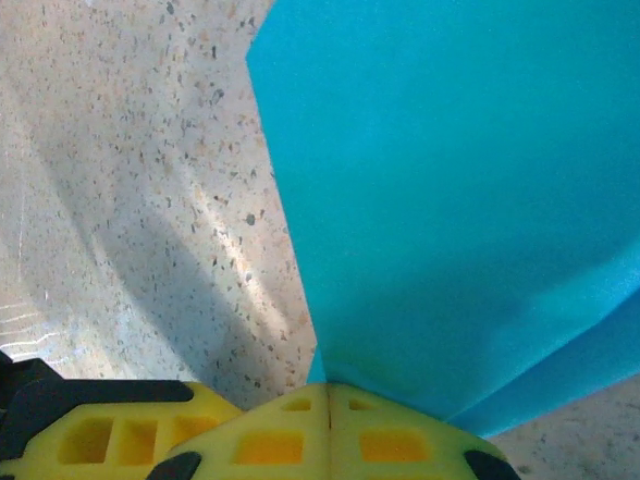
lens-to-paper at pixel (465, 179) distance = 0.068m
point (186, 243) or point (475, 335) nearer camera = point (475, 335)
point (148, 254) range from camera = 0.163m
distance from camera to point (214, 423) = 0.104m
